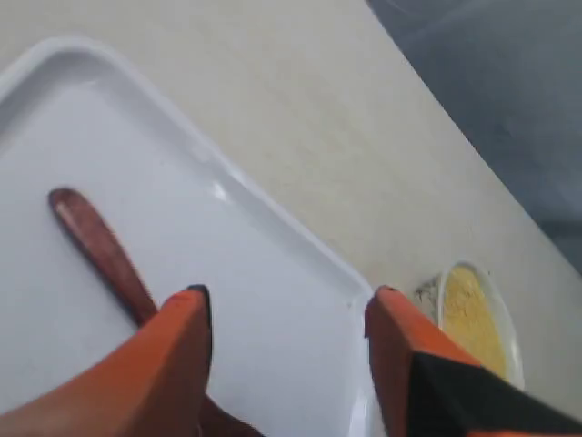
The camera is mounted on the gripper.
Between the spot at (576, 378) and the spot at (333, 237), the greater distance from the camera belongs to the spot at (576, 378).
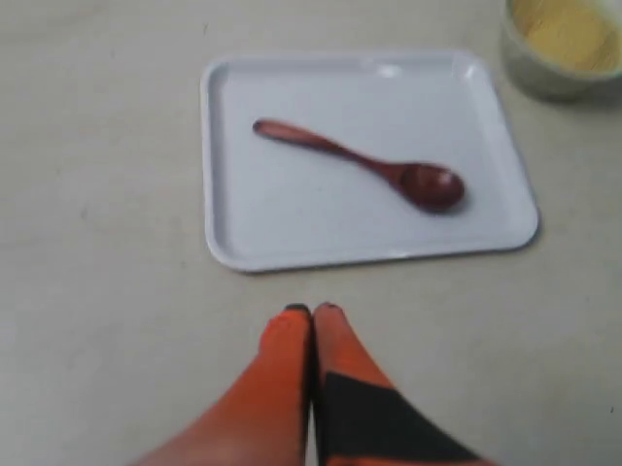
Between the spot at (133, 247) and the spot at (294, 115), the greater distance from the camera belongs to the spot at (294, 115).
